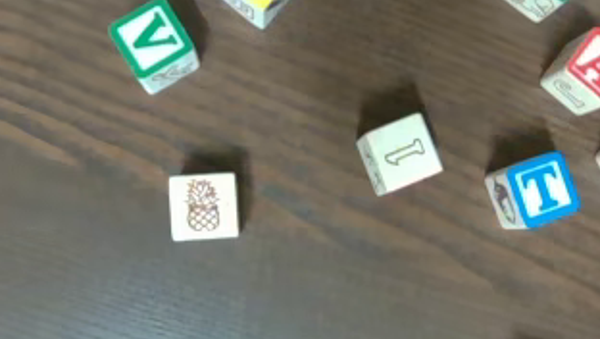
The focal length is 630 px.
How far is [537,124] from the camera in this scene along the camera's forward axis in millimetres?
335

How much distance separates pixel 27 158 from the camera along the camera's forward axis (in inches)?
12.46

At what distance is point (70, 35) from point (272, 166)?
0.123 m

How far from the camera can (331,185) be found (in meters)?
0.324

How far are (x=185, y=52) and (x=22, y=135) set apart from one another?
0.096 metres

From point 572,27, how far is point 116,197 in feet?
0.850

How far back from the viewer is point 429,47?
0.335 m

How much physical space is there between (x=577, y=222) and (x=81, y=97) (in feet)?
0.879

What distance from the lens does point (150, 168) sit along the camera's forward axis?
0.320 meters

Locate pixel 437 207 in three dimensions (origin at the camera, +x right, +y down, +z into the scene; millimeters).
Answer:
(72, 20, 327)

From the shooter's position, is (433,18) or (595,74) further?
(433,18)

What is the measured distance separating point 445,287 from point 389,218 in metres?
0.047

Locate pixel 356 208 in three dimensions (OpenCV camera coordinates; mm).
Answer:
(30, 21, 324)

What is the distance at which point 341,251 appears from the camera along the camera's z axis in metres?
0.321

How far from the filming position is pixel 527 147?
1.093 ft

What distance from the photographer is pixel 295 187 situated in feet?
1.060

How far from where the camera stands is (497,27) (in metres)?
0.339

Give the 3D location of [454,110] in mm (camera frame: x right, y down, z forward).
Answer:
(82, -31, 333)

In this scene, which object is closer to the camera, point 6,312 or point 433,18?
point 6,312

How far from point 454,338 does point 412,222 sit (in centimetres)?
6.4
